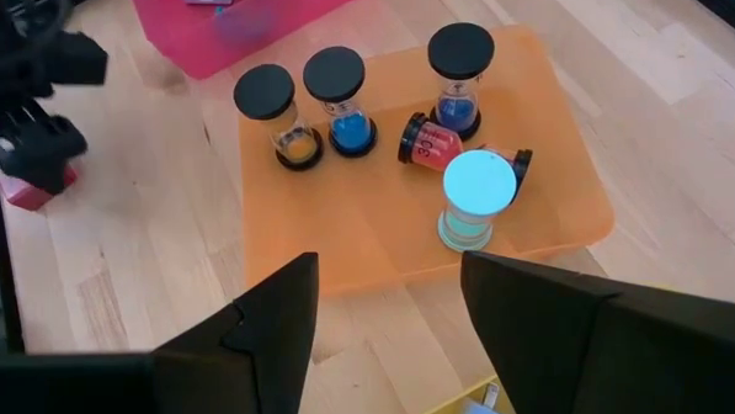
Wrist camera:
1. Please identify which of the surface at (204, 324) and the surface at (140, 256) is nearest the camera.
The surface at (204, 324)
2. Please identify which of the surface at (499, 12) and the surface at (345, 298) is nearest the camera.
The surface at (345, 298)
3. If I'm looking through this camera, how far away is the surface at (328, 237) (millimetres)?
354 millimetres
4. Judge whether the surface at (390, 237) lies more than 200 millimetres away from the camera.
Yes
